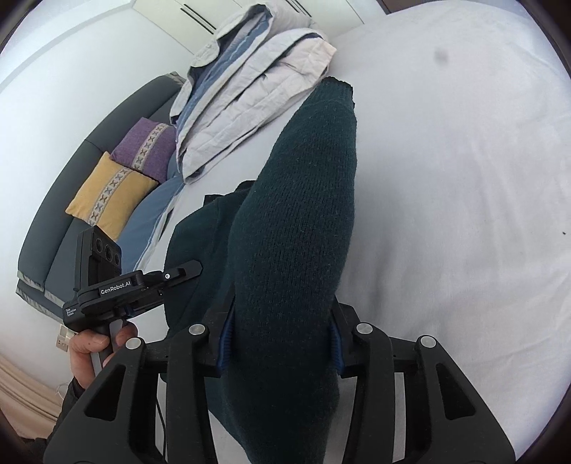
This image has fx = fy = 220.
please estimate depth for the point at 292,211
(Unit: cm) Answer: 8.7
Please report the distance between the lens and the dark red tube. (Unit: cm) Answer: Not in this picture
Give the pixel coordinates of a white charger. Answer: Not in this picture
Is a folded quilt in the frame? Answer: Yes
